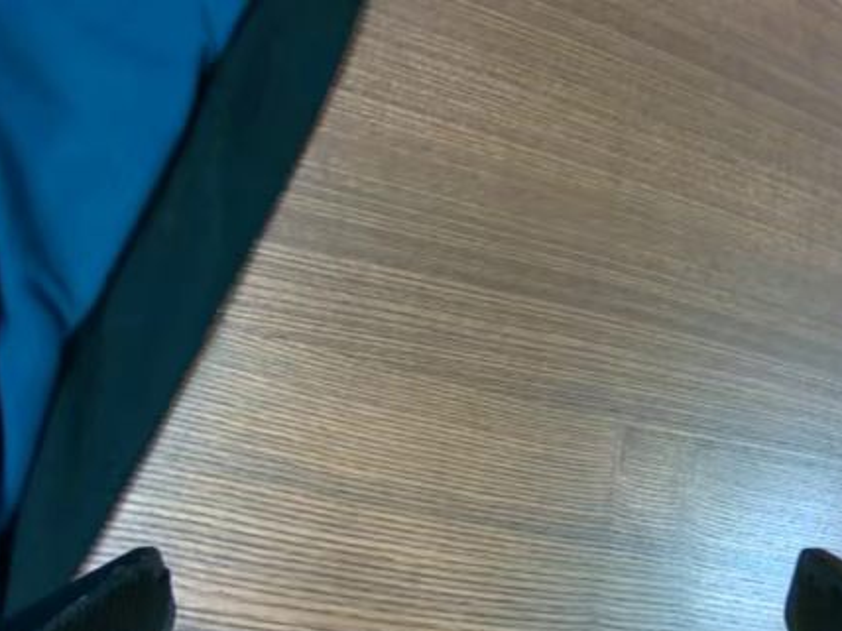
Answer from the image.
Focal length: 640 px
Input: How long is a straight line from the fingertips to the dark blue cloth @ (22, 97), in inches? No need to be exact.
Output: 8 inches.
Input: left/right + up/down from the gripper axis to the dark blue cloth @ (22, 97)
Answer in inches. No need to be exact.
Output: Left: 6 inches, up: 2 inches.
